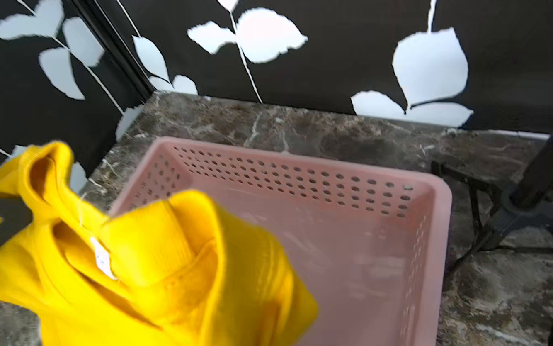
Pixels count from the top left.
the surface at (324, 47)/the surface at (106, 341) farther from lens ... surface at (324, 47)
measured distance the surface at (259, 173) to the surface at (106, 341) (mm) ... 239
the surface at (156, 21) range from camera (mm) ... 467
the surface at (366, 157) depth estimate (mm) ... 379
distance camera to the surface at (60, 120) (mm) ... 463
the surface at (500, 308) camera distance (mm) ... 262
